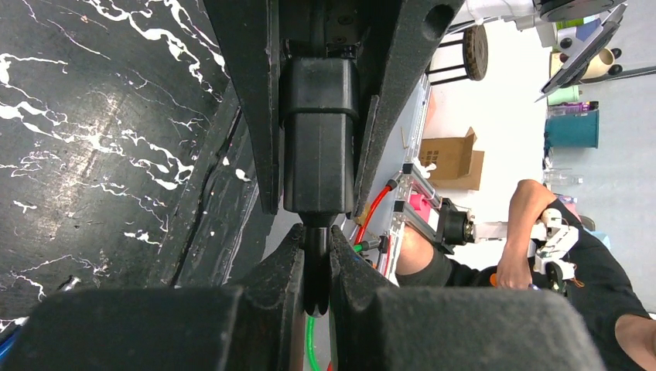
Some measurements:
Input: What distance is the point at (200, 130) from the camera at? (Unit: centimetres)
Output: From the lens, the point at (200, 130) is about 42 centimetres away.
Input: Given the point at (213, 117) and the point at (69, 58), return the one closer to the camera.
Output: Of the point at (213, 117) and the point at (69, 58), the shallower in depth is the point at (69, 58).
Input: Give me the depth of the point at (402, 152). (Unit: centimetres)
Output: The point at (402, 152) is at a depth of 89 centimetres.
